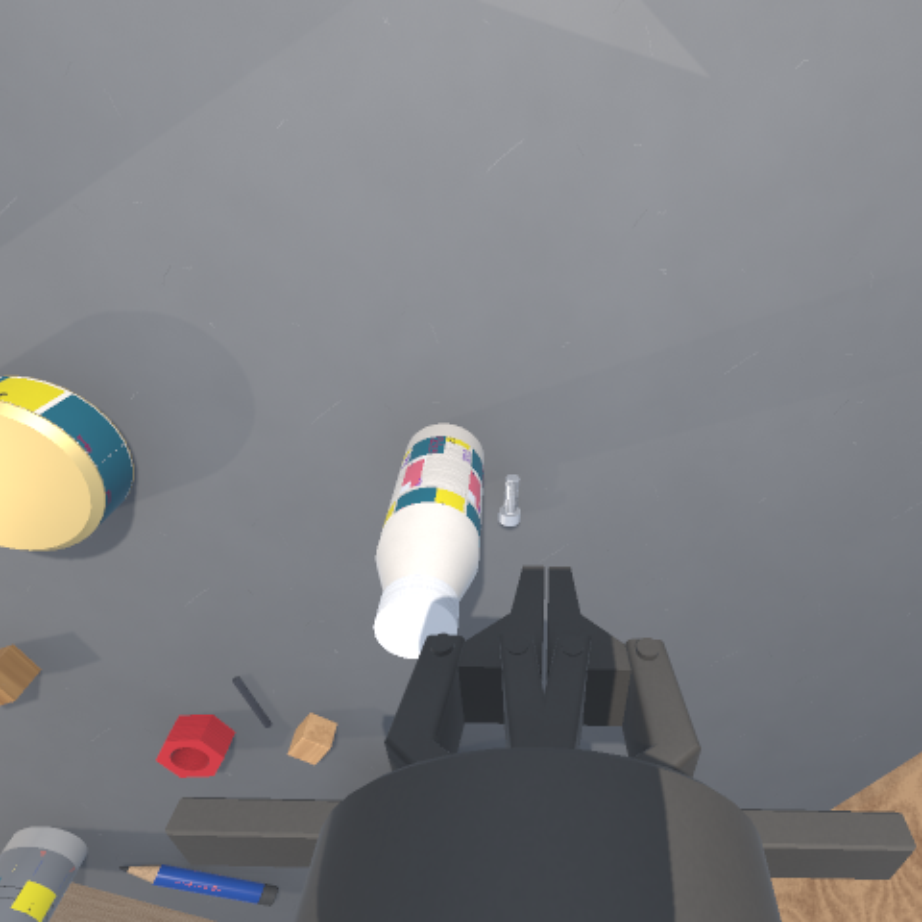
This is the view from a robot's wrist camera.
(1) left shift needed to align gripper with the bottle at [429, 538]? Answer in JSON.
Solution: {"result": true}
(2) What's the distance from the claw tips to the block at [312, 738] (millimeters)? Answer in JSON.
Solution: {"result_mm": 344}
(3) Sideways distance, fingertips to the nut (millimeters)? Answer in JSON. Count right as positive.
Solution: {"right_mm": -234}
